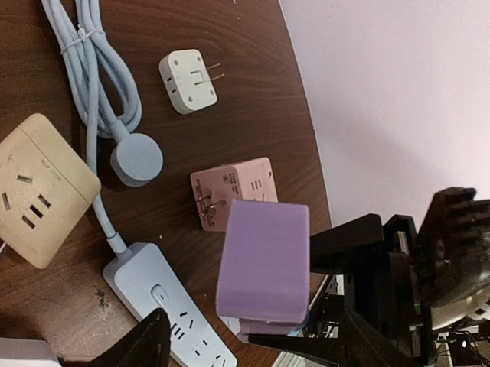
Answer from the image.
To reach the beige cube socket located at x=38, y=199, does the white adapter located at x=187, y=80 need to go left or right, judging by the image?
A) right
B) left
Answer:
B
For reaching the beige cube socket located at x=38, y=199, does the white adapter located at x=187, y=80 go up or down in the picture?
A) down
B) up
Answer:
A
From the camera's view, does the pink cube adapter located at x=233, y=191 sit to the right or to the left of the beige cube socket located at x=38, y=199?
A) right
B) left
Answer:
A
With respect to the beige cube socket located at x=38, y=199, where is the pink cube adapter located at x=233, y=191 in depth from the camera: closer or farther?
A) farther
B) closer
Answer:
A
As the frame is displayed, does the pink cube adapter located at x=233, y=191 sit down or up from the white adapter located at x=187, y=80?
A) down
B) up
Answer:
A
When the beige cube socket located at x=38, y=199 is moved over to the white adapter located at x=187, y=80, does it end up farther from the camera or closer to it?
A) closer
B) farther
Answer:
B
